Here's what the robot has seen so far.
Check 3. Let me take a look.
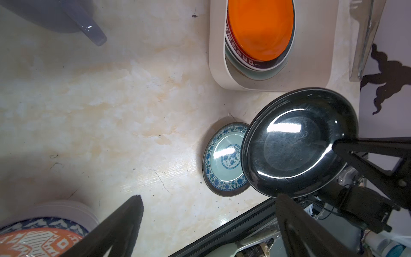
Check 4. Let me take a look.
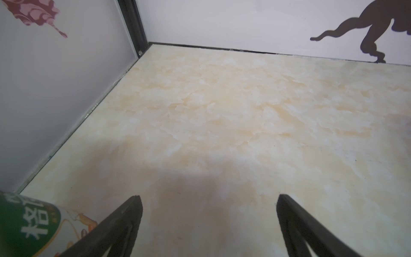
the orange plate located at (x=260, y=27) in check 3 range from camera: 10.5 inches
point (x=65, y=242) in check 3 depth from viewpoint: 5.9 inches
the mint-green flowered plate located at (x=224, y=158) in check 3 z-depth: 12.2 inches
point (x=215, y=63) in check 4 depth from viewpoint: 13.1 inches
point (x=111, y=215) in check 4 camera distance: 2.9 inches
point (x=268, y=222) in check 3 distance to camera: 15.2 inches
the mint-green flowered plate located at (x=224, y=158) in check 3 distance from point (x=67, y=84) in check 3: 11.1 inches
